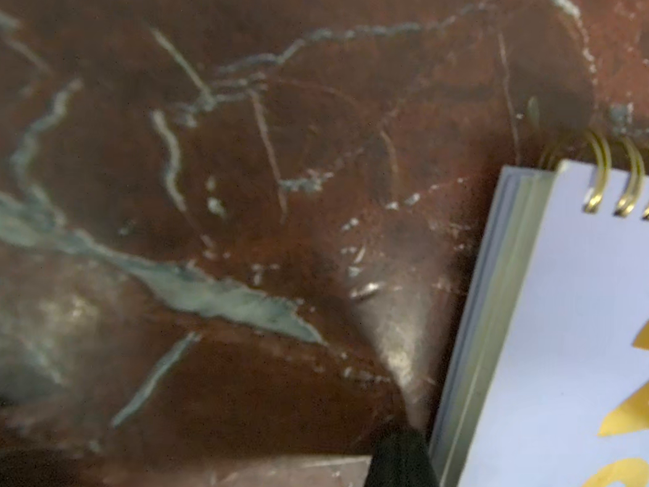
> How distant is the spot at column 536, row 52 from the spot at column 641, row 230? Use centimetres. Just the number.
4.0
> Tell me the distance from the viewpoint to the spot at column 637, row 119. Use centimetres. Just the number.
8.0
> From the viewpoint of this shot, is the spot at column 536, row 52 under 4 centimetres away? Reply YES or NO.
NO
